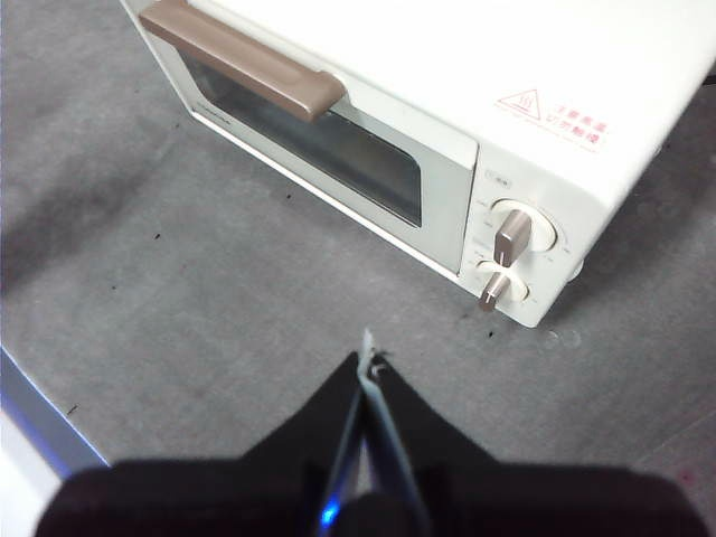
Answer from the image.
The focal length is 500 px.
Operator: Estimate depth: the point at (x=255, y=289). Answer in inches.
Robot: Looks like 16.8 inches.
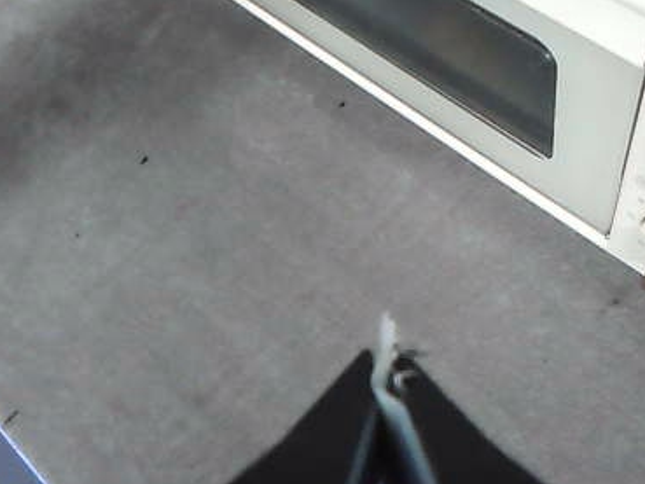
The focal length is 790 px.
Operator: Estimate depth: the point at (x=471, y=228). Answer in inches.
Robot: Looks like 16.4 inches.
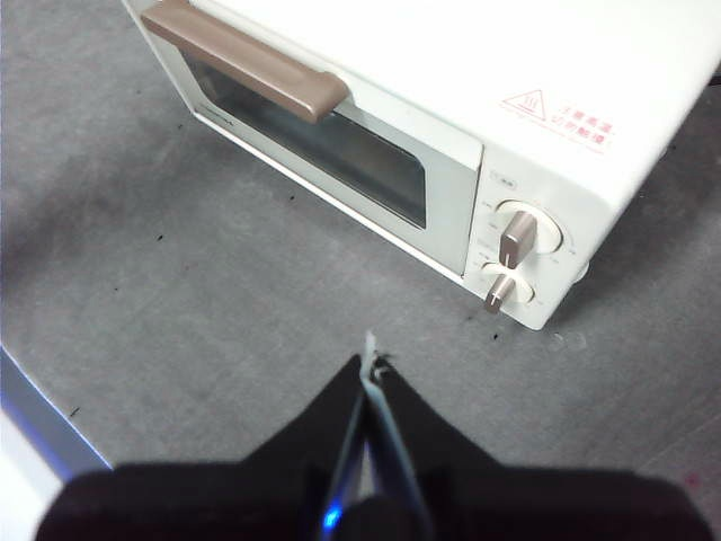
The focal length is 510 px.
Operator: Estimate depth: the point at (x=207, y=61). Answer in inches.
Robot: Looks like 11.3 inches.
